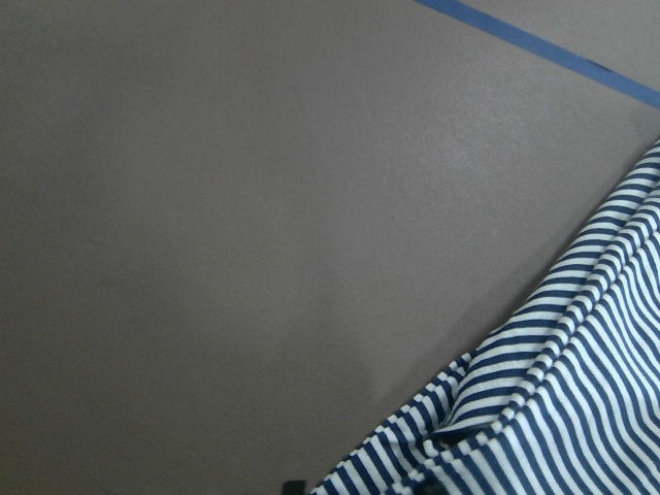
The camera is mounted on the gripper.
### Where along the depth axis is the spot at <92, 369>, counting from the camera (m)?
0.16 m.

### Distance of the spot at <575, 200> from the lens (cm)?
22 cm.

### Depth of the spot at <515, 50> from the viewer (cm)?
23 cm.

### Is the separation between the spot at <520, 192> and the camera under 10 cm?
No.

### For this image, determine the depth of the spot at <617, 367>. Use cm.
19 cm.

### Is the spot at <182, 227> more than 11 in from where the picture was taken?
No.

